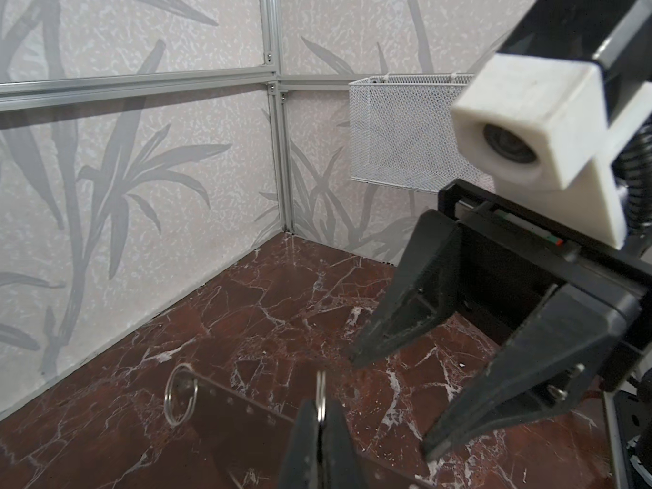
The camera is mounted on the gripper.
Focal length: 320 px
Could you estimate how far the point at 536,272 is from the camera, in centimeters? About 13.4 cm from the camera.
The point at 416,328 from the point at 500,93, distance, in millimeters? Roughly 120 mm in a straight line.
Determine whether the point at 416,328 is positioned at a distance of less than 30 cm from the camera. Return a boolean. true
